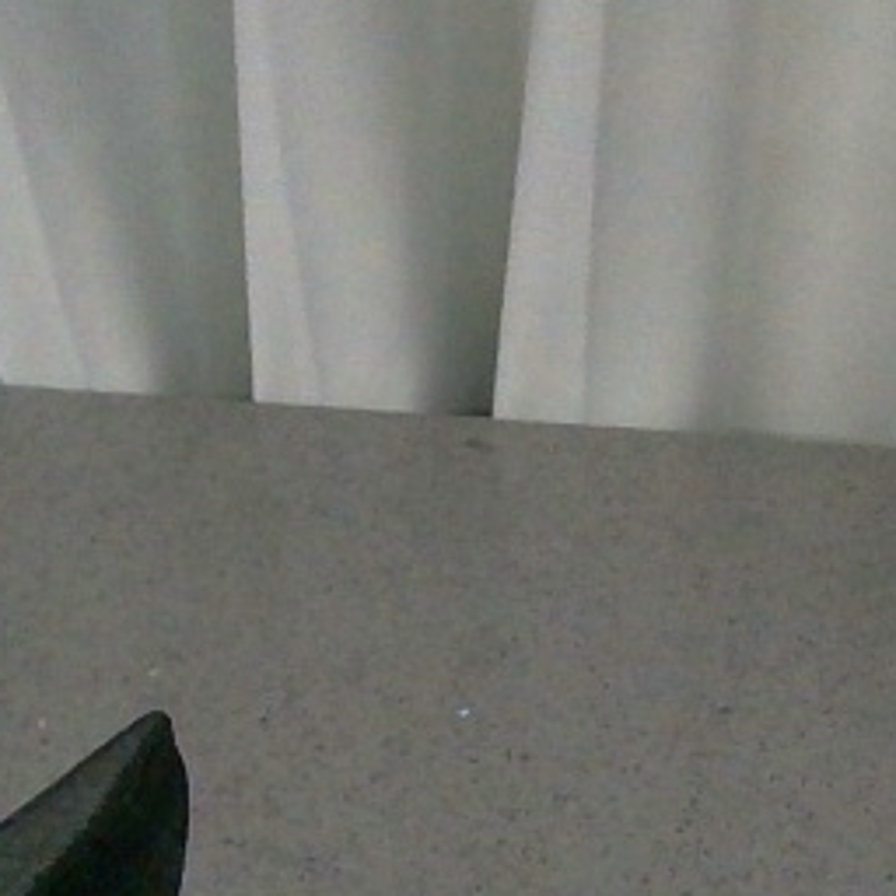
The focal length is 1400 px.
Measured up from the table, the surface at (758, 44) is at 18.8 cm.
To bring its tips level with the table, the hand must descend 26.2 cm.
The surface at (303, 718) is 0.0 cm above the table.
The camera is 33.2 cm above the table.
